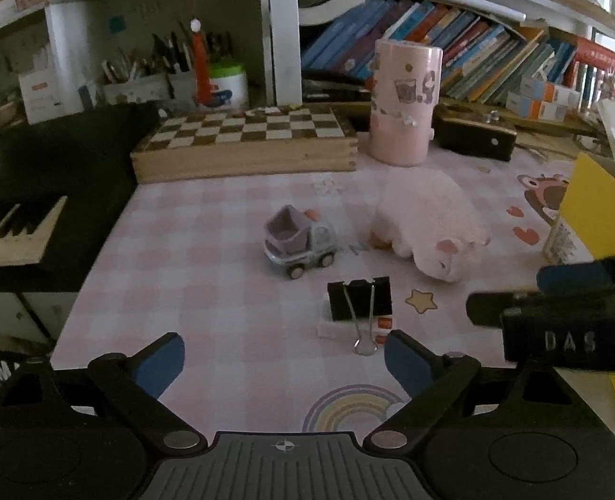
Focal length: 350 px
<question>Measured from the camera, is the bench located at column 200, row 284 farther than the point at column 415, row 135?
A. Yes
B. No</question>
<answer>B.</answer>
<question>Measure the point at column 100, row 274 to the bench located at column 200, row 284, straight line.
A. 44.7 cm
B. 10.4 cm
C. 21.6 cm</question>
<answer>B.</answer>
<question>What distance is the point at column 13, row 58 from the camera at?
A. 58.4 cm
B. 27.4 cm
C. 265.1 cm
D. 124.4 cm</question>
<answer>A.</answer>
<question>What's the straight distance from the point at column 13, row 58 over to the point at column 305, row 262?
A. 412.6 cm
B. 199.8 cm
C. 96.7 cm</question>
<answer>C.</answer>
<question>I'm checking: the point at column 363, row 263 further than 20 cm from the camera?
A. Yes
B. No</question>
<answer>A.</answer>
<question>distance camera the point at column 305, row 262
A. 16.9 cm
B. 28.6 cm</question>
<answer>B.</answer>
